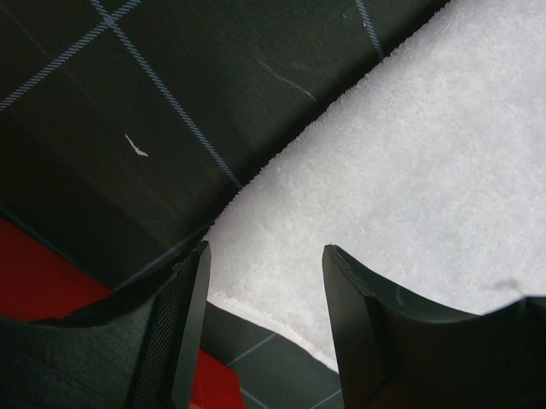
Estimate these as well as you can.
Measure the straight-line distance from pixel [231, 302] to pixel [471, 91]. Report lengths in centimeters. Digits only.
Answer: 17.8
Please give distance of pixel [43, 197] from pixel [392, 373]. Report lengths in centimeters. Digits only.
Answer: 18.1
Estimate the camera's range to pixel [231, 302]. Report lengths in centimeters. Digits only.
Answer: 18.8
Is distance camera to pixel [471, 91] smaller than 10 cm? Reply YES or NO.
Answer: NO
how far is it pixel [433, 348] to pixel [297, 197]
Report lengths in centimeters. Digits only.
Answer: 14.1
